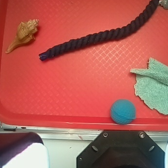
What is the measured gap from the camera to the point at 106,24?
29.1 centimetres

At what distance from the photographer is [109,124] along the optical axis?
26.4 centimetres

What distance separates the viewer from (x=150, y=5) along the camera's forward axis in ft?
0.906

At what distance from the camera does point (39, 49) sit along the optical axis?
0.306 m

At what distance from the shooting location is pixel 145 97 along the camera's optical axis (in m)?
0.268

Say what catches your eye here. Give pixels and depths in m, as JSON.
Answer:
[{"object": "ball", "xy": [123, 112], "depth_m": 0.241}]

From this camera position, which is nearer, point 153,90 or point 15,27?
point 153,90

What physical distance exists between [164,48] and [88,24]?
0.145 m

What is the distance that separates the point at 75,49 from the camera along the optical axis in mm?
295

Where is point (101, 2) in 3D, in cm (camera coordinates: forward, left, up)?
(29.6, -3.2, 15.5)

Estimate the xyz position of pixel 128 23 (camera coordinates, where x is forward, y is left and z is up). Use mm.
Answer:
(287, -81, 113)

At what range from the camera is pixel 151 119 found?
266 millimetres

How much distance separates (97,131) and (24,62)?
7.22 inches

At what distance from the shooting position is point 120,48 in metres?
0.284

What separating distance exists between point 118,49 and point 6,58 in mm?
211

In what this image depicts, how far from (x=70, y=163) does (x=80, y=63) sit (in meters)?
0.180
